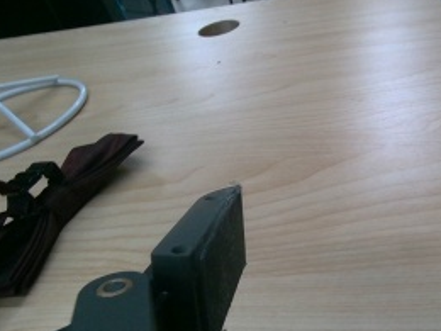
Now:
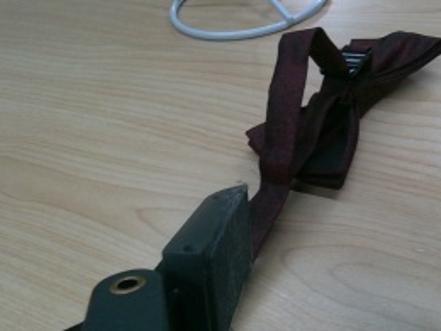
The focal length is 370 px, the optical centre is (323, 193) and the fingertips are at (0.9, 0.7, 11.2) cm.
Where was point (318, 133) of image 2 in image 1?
out of view
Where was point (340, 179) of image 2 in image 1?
[19, 286]
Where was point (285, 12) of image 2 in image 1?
[29, 131]
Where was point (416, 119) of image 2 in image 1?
[118, 209]
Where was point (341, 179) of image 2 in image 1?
[25, 285]
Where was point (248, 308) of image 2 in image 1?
out of view
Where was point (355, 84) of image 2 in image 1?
[44, 195]
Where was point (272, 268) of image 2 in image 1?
out of view
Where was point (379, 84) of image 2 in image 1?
[77, 187]
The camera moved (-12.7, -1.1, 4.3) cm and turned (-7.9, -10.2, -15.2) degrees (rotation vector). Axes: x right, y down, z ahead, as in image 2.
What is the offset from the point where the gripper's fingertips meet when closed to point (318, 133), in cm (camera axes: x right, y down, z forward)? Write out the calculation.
In image 1: out of view, so can't triangulate
Depth ≈ 16.1 cm
Right of the camera = (x − centre x) × depth ÷ focal length = (318 − 323) × 16.1 ÷ 370 = -0.2 cm
Down from the camera = (y − centre y) × depth ÷ focal length = (133 − 193) × 16.1 ÷ 370 = -2.6 cm
From the fingertips = (right, down, depth) − fingertips = (-0.2, -2.6, 16.1) − (0.9, 0.7, 11.2) = (-1.1, -3.3, 4.9) cm
Would the fingertips close on that exact spot? no
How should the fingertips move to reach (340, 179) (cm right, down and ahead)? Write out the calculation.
In image 1: (19, 286)
Lens distortion: small
Without the rotation = (19, 286) rotated by (7.9, 10.2, 15.2) degrees = (113, 162)
Shift in x = 113 − 340 = -227 px
Pixels from centre = 113 − 323 = -210 px
Depth = (focal length × move right − pixels from centre × move ahead) ÷ shift = (370 × (-12.7) − (-210) × 4.3) ÷ (-227) = (-4699 − (-903)) ÷ (-227) = -3796 ÷ (-227) = 16.7 cm
Right of the camera = (x − centre x) × depth ÷ focal length = (340 − 323) × 16.7 ÷ 370 = 0.8 cm
Down from the camera = (y − centre y) × depth ÷ focal length = (179 − 193) × 16.7 ÷ 370 = -0.6 cm
From the fingertips = (right, down, depth) − fingertips = (0.8, -0.6, 16.7) − (0.9, 0.7, 11.2) = (-0.1, -1.3, 5.5) cm
Would the fingertips close on that exact spot? no
